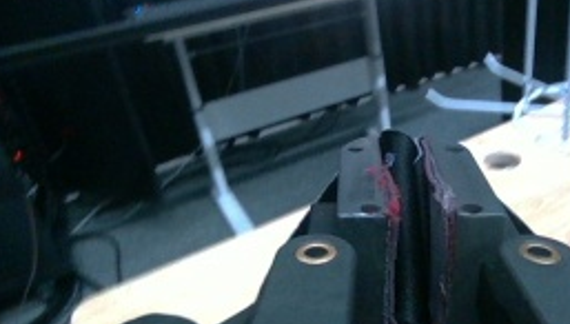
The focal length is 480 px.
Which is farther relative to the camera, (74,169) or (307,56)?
(307,56)

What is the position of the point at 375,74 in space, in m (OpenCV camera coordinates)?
(0.383, -0.365, 1.974)

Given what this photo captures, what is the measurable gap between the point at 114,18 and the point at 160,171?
32.18 inches

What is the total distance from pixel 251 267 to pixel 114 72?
1206 millimetres

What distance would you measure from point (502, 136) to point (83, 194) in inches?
69.16

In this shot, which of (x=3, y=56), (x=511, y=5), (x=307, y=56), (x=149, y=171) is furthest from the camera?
(x=307, y=56)

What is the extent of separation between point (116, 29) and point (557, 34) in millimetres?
1318

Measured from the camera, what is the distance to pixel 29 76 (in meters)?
1.821

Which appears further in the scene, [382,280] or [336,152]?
[336,152]

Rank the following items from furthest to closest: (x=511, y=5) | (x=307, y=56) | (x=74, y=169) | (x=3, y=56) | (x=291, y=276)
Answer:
(x=307, y=56)
(x=74, y=169)
(x=511, y=5)
(x=3, y=56)
(x=291, y=276)

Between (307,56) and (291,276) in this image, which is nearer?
(291,276)

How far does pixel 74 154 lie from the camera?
75.83 inches

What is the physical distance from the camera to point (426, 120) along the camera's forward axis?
7.385ft

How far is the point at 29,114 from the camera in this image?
1.899m

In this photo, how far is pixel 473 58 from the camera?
2703 mm

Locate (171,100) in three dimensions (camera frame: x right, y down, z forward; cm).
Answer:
(-48.5, -26.9, 221.7)

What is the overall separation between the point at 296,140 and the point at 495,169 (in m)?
1.726

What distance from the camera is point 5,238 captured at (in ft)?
4.891

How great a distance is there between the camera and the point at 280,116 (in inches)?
76.47

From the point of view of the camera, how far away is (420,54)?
258.5 centimetres

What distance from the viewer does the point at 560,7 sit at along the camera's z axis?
1437mm

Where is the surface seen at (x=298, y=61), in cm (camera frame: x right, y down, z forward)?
(6.9, -46.3, 222.9)

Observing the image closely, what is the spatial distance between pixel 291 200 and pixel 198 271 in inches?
50.94
